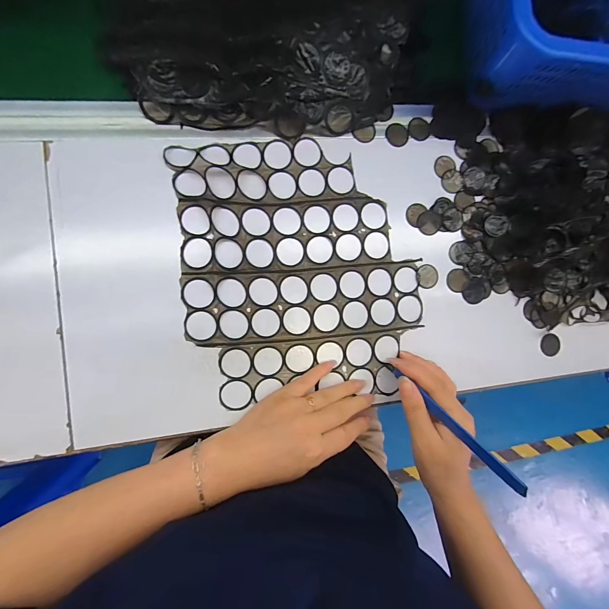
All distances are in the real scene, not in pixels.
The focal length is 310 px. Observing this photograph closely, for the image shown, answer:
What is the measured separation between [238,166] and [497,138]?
0.31 meters

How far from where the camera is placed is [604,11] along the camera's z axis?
1.288 ft

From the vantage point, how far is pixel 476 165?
0.37m

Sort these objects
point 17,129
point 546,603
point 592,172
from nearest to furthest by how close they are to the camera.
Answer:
point 17,129 → point 592,172 → point 546,603

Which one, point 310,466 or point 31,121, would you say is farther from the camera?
point 31,121

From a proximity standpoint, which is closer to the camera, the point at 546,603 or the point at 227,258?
the point at 227,258

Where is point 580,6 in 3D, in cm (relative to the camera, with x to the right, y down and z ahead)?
(35.9, -38.9, 40.2)

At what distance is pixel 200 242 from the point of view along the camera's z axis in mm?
318

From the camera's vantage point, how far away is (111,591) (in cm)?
18.7

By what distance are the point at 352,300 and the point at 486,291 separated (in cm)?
16.4

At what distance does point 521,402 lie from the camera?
1.18 meters

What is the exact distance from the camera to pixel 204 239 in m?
0.32

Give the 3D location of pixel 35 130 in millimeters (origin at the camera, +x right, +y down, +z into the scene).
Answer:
(-283, -182, 323)

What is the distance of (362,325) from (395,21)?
318 mm

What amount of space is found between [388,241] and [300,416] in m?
0.21

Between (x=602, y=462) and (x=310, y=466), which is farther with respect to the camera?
(x=602, y=462)

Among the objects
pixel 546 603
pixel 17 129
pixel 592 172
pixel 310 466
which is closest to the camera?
pixel 310 466

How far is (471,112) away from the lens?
37.1cm

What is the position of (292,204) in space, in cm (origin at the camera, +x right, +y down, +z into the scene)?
(-1.3, -10.9, 33.5)

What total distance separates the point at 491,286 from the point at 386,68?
0.892ft

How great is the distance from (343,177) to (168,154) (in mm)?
184

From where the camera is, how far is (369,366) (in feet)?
1.14

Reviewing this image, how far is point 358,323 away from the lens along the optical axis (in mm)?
343
